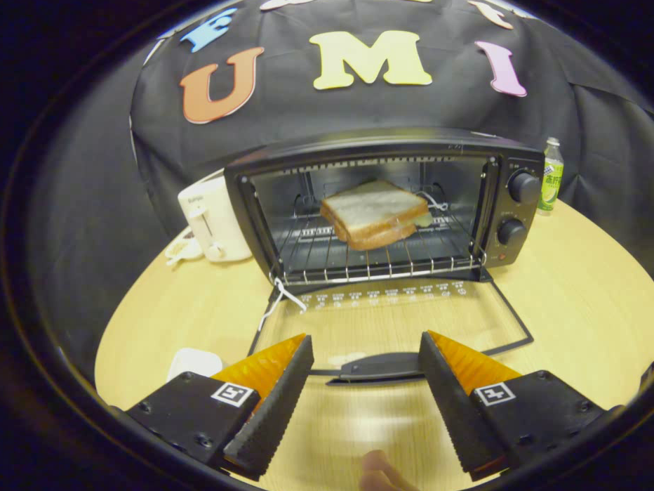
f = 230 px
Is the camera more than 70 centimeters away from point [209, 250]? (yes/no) no
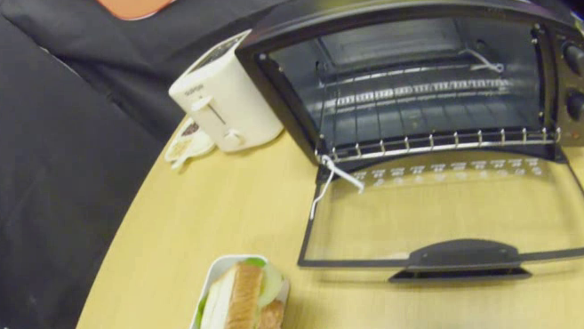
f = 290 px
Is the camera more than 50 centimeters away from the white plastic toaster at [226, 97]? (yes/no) no
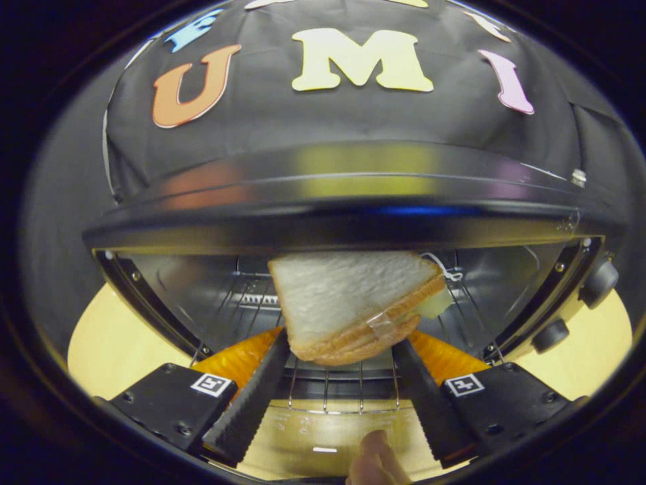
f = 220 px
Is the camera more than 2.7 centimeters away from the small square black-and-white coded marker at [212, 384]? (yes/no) yes
